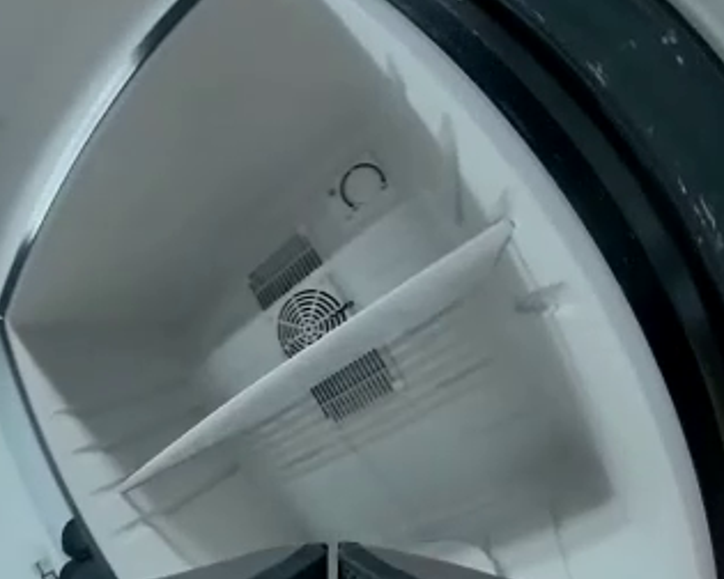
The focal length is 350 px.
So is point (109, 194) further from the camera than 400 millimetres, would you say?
no

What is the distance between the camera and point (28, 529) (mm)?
1301 millimetres

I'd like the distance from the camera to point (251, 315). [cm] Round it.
39 centimetres

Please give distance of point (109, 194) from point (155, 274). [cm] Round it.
12 centimetres

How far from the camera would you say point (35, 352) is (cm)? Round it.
24 centimetres

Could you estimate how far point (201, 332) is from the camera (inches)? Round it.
16 inches

